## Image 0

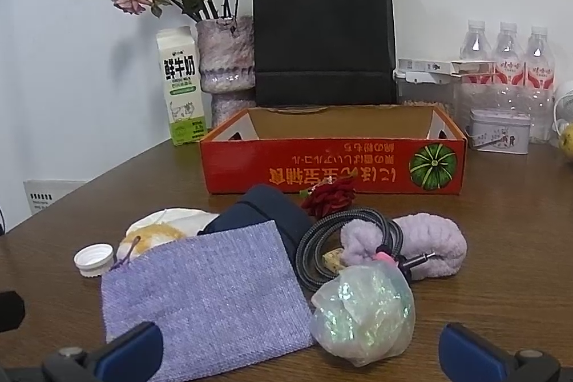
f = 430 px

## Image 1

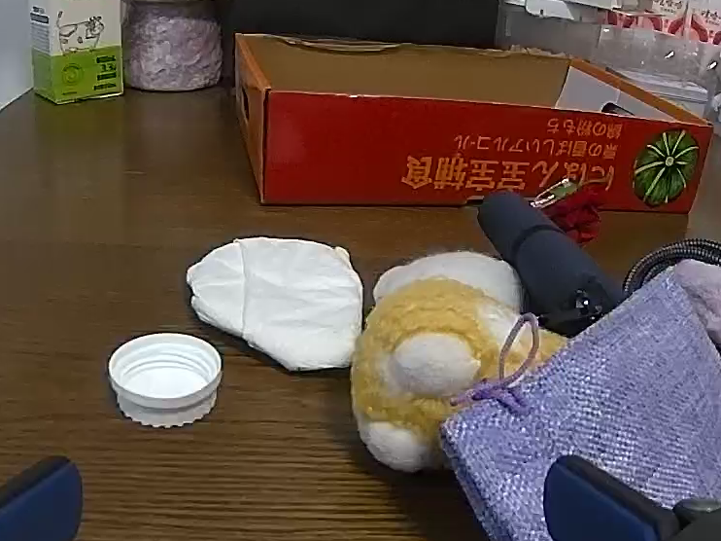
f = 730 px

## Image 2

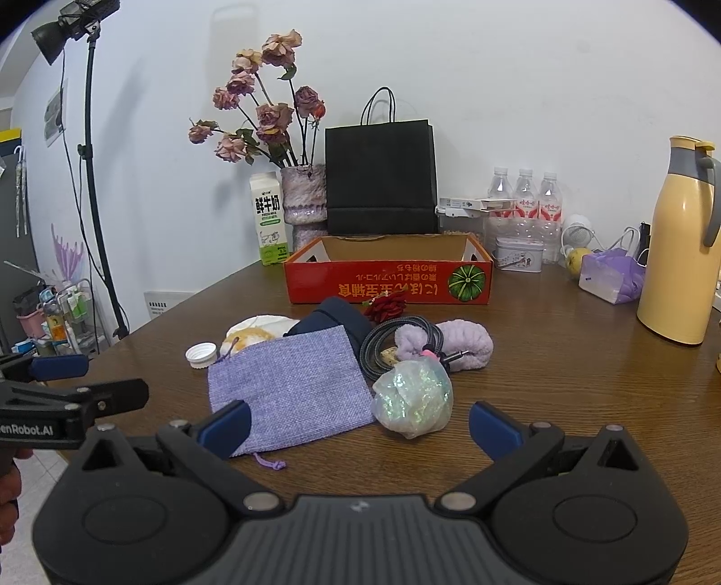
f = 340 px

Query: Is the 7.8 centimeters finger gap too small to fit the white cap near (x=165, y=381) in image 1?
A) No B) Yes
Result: A)
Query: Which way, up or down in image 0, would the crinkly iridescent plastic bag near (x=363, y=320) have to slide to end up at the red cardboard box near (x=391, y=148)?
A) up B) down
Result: A)
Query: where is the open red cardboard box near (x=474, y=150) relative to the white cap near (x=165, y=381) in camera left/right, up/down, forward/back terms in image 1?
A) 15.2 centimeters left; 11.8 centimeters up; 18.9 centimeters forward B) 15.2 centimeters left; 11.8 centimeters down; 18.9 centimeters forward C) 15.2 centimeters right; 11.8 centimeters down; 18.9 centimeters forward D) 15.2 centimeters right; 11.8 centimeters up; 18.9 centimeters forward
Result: D)
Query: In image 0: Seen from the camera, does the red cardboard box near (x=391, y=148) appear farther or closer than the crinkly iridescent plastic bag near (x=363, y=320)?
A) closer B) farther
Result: B)
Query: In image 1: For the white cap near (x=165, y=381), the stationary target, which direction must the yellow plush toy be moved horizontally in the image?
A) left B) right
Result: A)
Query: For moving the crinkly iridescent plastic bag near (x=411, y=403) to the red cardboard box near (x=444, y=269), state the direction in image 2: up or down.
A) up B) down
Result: A)
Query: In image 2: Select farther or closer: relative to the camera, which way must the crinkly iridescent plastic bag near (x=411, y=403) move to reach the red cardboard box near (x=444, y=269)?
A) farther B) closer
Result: A)
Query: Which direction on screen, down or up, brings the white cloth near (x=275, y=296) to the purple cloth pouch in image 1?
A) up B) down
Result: B)
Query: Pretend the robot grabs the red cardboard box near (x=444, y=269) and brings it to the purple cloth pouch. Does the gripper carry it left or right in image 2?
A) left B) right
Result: A)
